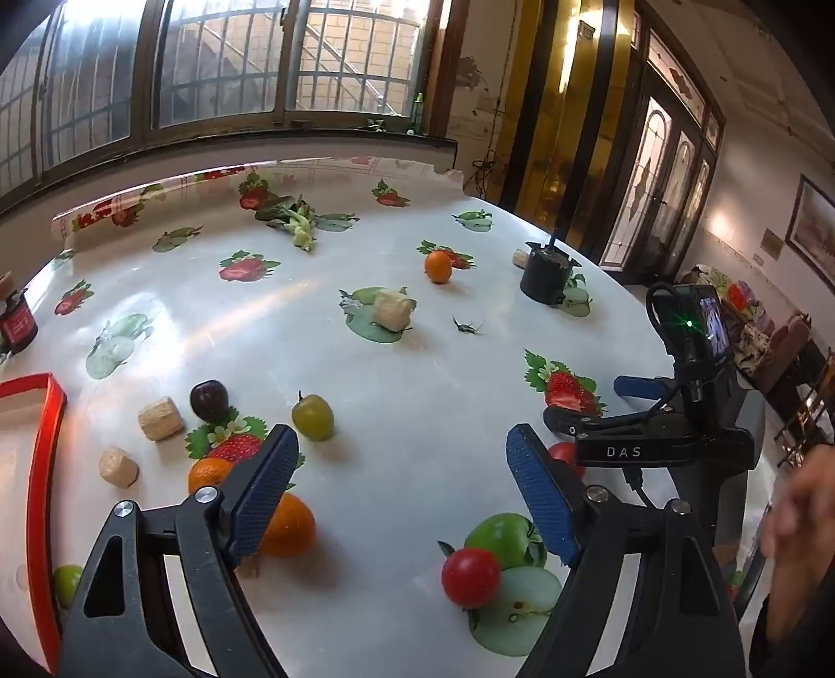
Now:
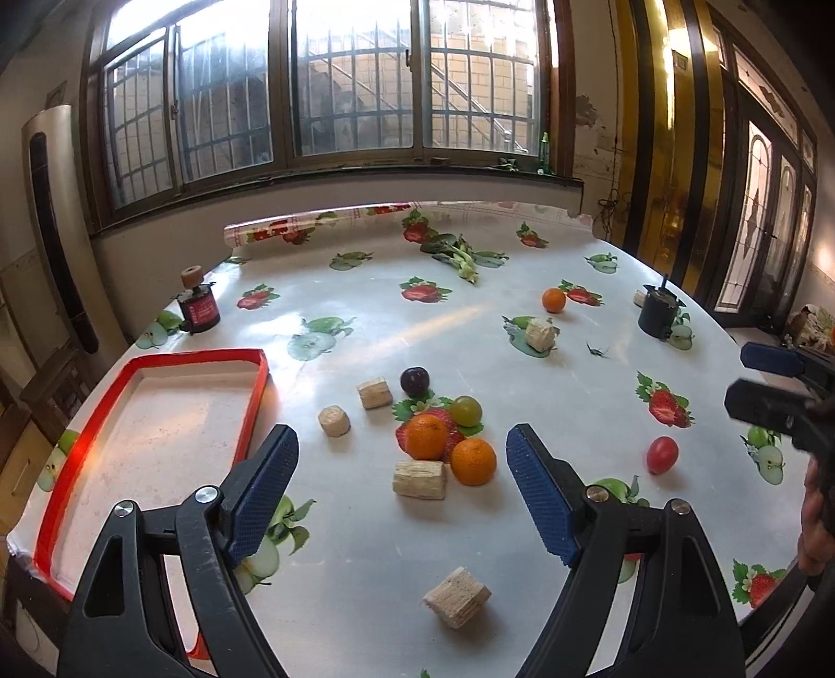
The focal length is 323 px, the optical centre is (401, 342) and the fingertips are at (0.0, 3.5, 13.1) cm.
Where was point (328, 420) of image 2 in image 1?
[107, 468]
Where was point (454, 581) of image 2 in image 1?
out of view
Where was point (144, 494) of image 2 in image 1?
out of view
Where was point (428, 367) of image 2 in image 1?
[227, 377]
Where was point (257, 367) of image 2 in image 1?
[45, 398]
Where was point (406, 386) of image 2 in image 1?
[197, 408]
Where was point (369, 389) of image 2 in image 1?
[149, 414]
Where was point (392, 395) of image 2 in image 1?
[184, 420]
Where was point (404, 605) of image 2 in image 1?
out of view
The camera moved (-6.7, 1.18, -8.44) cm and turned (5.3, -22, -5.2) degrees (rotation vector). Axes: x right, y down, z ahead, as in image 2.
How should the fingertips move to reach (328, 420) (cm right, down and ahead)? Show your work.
In image 1: (107, 468)
Lens distortion: too large to triangulate
Estimated depth ≈ 25.6 cm
Right of the camera ≈ -6.0 cm
Down from the camera ≈ 6.4 cm
Offset = (right, down, depth) - fingertips = (-6.0, 6.4, 25.6) - (0.0, 3.5, 13.1) = (-6.0, 2.9, 12.5) cm
Is that point where the fingertips would close? no
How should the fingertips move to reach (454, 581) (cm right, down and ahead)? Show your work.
In image 1: out of view, so can't triangulate
Estimated depth ≈ 14.2 cm
Right of the camera ≈ 3.0 cm
Down from the camera ≈ 13.4 cm
Offset = (right, down, depth) - fingertips = (3.0, 13.4, 14.2) - (0.0, 3.5, 13.1) = (3.0, 9.9, 1.1) cm
Is that point where the fingertips would close? no
